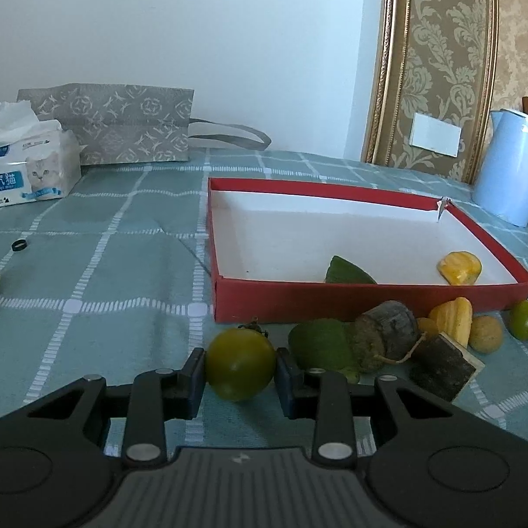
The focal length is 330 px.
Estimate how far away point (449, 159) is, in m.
0.75
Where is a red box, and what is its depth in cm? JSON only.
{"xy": [283, 230], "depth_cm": 32.0}
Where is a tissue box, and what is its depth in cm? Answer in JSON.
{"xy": [40, 167], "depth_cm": 32.4}
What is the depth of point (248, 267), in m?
0.26
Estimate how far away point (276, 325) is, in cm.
20.9
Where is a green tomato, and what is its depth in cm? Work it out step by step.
Pixel: (239, 360)
Opposite edges: (240, 328), (240, 400)
Apparent size = 400 - 328 = 72 px
Physical size ≈ 3.2 cm
Distance from the camera = focal length * physical size / apparent size = 330 * 3.2 / 72 = 14.7 cm
